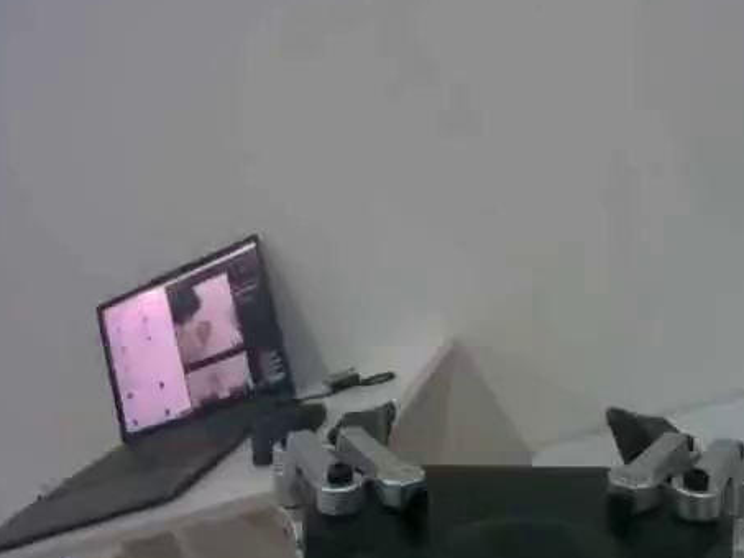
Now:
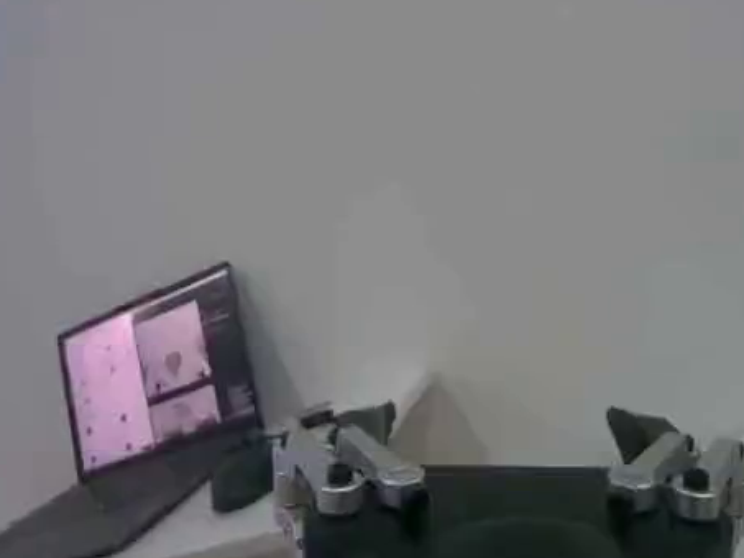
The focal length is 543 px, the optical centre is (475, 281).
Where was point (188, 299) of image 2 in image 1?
[217, 272]
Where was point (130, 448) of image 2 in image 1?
[169, 413]
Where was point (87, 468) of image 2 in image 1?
[130, 431]
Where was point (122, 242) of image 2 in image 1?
[153, 217]
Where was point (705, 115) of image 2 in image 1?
[718, 85]
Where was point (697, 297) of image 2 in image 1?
[709, 264]
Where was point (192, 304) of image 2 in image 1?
[223, 276]
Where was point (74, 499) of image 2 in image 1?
[119, 458]
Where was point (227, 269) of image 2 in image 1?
[255, 242]
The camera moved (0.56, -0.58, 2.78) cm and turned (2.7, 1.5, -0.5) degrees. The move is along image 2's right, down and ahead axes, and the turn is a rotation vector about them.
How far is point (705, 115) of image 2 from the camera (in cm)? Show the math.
Same point in image 1: (718, 85)
Lens distortion: small
Without the rotation = (718, 85) rotated by (-2.7, -1.5, 0.5) degrees = (699, 117)
Parallax in x = 699 - 705 = -6 px, too small to triangulate
Depth ≈ 63.5 cm
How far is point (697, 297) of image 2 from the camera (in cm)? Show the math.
Same point in image 1: (709, 264)
Lens distortion: small
Without the rotation = (709, 264) rotated by (-2.7, -1.5, 0.5) degrees = (692, 292)
Parallax in x = 692 - 697 = -5 px, too small to triangulate
Depth ≈ 67.5 cm
